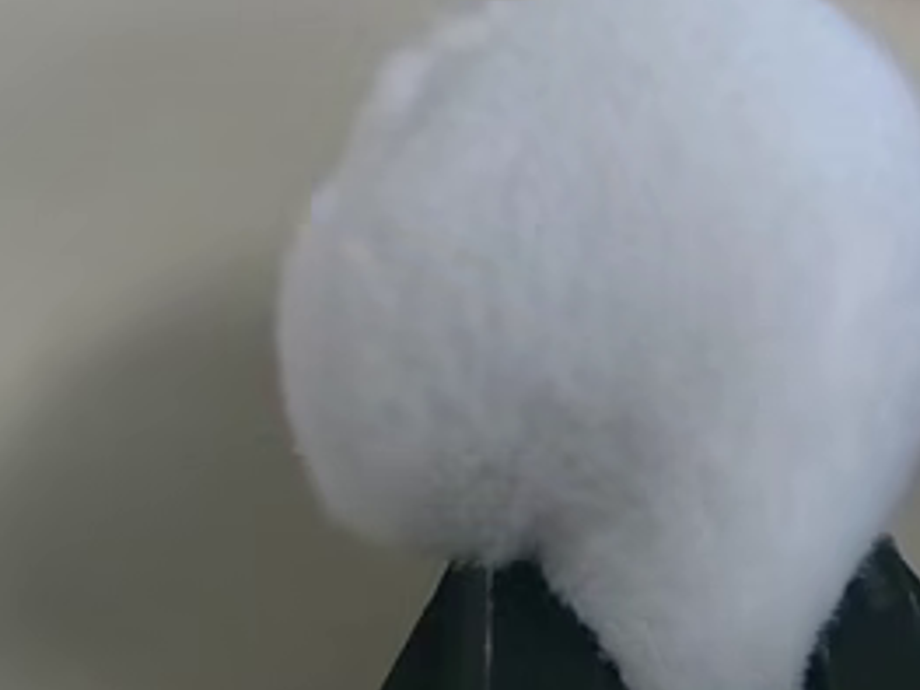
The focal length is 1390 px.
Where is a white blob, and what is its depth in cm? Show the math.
Position in the image: (617, 306)
Edges: (283, 373), (865, 551)
Size in the image = √((865 - 283)² + (551 - 373)²) = 609 px
True size ≈ 3.2 cm
Distance = focal length · true size / size in the image = 1390 · 3.2 / 609 = 7.3 cm
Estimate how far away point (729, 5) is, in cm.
7.2
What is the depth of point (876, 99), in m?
0.073
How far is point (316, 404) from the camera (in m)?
0.072
